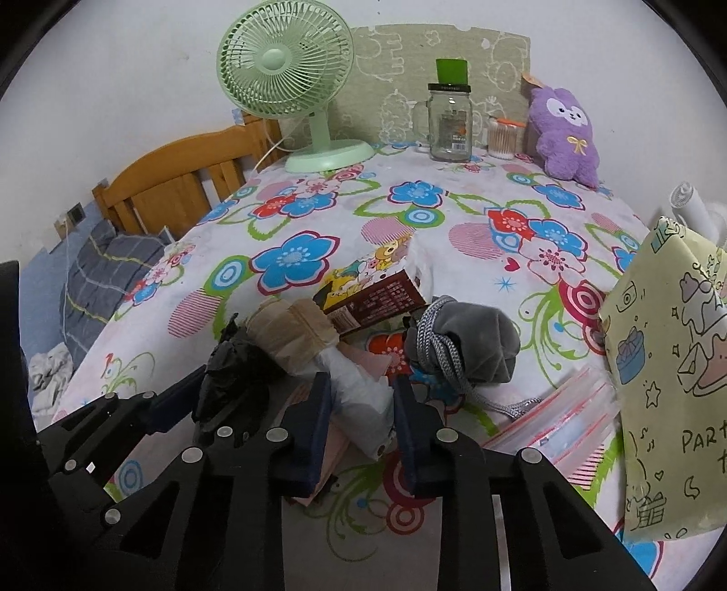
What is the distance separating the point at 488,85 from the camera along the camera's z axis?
383 mm

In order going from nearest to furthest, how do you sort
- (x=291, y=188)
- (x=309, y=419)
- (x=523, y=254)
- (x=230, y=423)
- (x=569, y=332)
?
1. (x=309, y=419)
2. (x=230, y=423)
3. (x=569, y=332)
4. (x=523, y=254)
5. (x=291, y=188)

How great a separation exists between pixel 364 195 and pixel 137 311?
1.002 ft

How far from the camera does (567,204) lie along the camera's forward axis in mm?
288

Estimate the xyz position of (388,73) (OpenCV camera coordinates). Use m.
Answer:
(0.056, -0.484, 0.416)

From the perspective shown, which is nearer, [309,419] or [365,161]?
[309,419]

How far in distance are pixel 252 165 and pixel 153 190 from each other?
1.368 ft

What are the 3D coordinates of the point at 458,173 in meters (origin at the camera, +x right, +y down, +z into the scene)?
(0.147, -0.208, 0.368)

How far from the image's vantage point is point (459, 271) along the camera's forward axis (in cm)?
21.3

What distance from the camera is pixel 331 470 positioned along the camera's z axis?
0.394ft

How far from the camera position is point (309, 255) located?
25.2cm

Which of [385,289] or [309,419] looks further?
[385,289]

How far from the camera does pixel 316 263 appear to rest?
0.792 ft

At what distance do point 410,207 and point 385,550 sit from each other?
30.6 centimetres

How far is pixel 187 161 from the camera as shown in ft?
1.95

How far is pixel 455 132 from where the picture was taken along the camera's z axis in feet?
1.21

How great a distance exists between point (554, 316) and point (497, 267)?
64 mm

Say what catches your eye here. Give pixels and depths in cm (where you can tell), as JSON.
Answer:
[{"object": "grey drawstring pouch", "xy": [477, 344], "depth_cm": 10.9}, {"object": "cartoon-printed box", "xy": [364, 291], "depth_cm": 13.9}, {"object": "green fan", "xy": [291, 81], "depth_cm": 29.0}, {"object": "yellow party bag", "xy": [667, 363]}, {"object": "black bag", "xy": [236, 377], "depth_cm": 12.7}]
